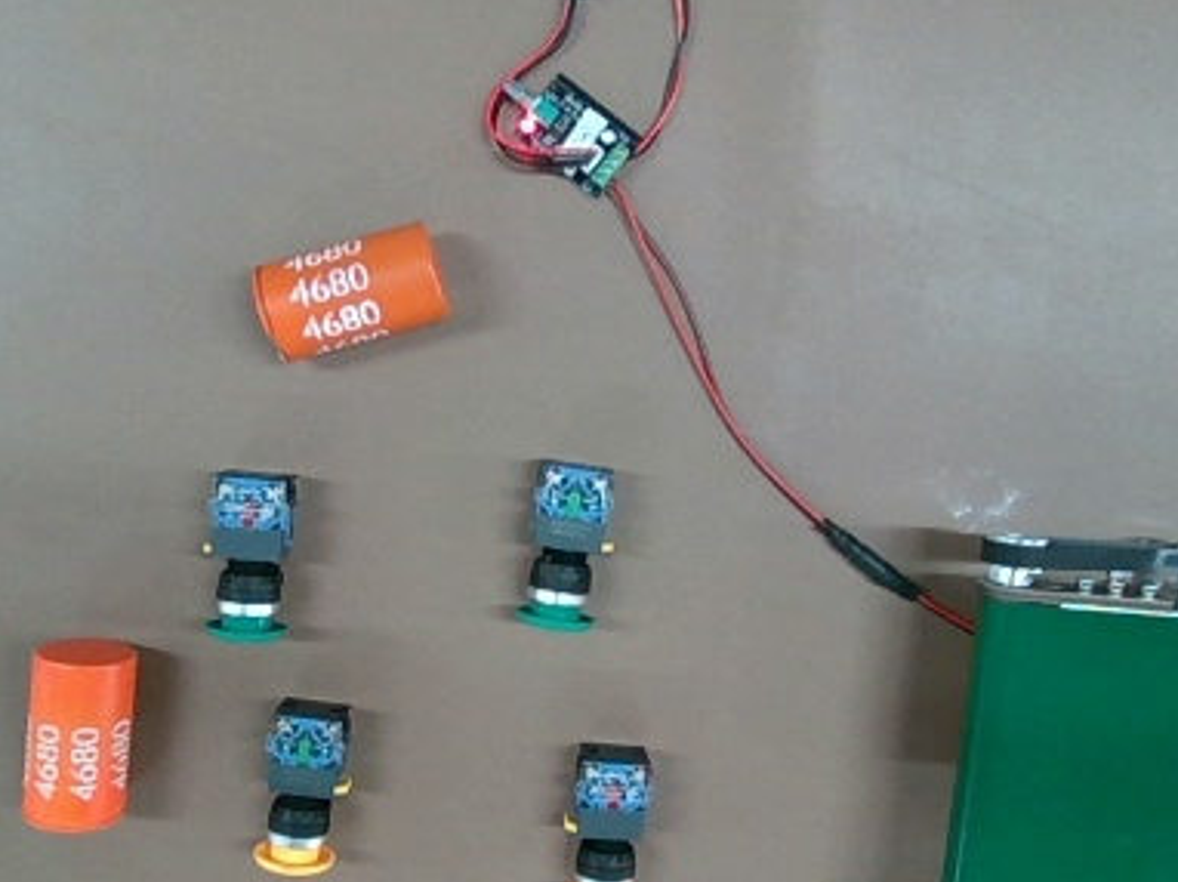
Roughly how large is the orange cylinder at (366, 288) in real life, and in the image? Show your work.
Real size: about 8.1 cm
Edges: (259, 317), (438, 270)
Size in pixels = sqrt((438 - 259)^2 + (317 - 270)^2) = 185 px
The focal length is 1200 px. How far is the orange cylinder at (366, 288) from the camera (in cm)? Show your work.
Distance from the camera = focal length * real size / size in pixels = 1200 * 8.1 / 185 = 52.5 cm
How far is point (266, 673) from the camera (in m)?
0.590
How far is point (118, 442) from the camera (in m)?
0.573
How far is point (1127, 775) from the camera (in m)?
0.529
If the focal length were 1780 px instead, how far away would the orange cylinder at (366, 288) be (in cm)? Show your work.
Distance from the camera = focal length * real size / size in pixels = 1780 * 8.1 / 185 = 77.9 cm
